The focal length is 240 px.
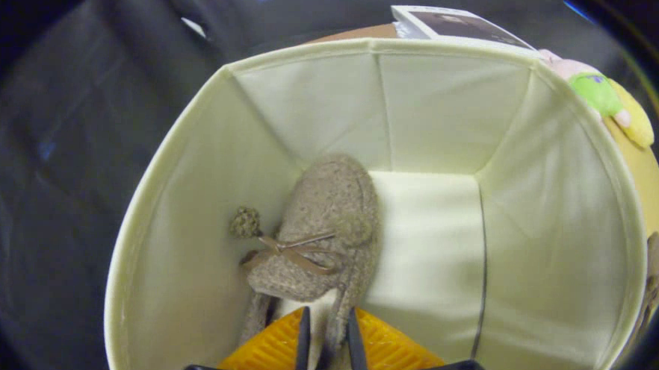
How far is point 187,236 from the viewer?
0.120 metres

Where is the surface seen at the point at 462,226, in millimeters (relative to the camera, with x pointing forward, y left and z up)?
(192, -118, -38)

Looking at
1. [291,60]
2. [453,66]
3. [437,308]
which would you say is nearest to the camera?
[453,66]

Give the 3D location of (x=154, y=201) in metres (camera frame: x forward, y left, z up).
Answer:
(0.101, 0.088, -0.006)

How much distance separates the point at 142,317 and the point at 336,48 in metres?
0.198

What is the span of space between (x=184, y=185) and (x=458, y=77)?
17.5 centimetres

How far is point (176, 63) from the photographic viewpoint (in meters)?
0.527

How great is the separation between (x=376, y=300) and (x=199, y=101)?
0.730ft

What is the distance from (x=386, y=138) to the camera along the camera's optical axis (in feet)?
0.624

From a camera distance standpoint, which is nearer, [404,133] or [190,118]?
[190,118]

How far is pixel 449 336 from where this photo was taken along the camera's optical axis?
154mm

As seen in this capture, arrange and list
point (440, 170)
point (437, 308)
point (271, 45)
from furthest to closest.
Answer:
point (271, 45) > point (440, 170) > point (437, 308)

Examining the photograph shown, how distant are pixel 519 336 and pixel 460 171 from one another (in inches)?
6.64

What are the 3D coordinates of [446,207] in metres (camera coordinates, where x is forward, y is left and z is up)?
(0.203, -0.105, -0.020)

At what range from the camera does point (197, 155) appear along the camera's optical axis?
5.13 inches

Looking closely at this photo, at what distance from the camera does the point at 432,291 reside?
17.7cm

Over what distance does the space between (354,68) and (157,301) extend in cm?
18.9

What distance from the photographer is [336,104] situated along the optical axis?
16.7 centimetres

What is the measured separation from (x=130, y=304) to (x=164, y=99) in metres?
0.658

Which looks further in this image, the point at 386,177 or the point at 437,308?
the point at 386,177

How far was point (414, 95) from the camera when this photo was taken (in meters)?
0.144

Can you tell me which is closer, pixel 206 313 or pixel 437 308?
pixel 206 313

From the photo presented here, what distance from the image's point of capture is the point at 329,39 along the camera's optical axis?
0.364 m
